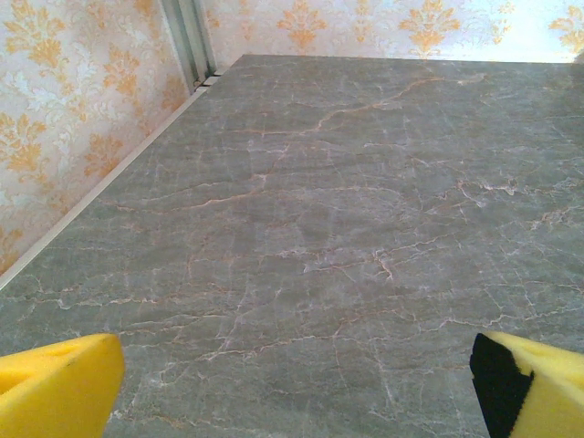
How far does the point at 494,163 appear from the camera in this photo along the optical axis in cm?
26.2

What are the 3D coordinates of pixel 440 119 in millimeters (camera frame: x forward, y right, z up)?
(312, 133, 88)

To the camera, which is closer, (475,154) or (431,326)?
(431,326)

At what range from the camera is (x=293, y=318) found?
0.191m

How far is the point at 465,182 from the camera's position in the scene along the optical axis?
251 millimetres

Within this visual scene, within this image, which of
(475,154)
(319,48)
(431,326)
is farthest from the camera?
(319,48)

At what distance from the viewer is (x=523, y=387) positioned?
74 millimetres

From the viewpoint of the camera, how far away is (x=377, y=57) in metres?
0.419

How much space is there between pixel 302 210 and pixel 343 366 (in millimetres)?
110

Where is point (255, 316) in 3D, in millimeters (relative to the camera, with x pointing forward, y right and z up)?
(194, -18, -52)

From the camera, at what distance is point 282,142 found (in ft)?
1.022

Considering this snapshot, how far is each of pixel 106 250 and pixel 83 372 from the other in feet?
0.589

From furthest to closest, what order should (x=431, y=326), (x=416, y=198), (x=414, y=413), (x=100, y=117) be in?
(x=100, y=117) > (x=416, y=198) > (x=431, y=326) > (x=414, y=413)

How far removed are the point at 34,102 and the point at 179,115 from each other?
124mm

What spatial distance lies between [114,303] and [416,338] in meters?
0.169

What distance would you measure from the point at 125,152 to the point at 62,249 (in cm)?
19.2

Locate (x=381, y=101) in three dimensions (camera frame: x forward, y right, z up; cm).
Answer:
(34.3, 9.0, 11.3)

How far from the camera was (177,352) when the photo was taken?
0.603ft

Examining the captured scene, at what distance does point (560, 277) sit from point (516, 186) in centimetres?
7.6

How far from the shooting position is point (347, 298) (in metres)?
0.196

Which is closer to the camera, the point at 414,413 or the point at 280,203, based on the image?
the point at 414,413

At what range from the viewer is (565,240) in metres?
0.208
